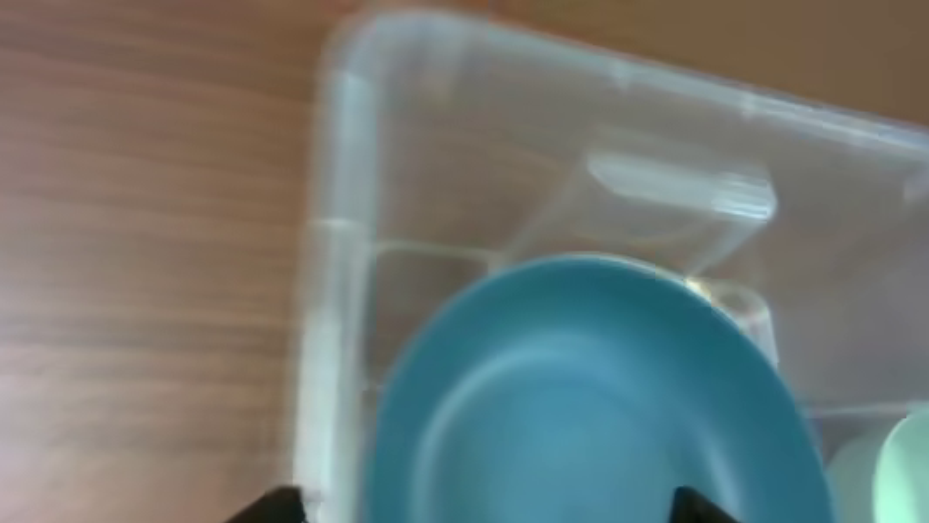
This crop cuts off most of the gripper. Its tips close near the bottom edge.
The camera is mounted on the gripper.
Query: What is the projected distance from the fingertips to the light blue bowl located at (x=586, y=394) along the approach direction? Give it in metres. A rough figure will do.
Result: Close to 0.15 metres.
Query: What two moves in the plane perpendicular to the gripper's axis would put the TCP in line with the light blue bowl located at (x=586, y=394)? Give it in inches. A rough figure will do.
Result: It's 2 inches to the right and 3 inches down in the gripper's frame.
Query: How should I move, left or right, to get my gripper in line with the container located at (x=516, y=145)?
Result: That's right.
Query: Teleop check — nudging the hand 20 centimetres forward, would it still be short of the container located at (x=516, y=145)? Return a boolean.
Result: False
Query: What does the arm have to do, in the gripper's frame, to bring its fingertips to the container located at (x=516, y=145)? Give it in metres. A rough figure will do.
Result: The hand-frame displacement from the fingertips to the container located at (x=516, y=145) is 0.01 metres to the right, 0.04 metres up and 0.15 metres forward.
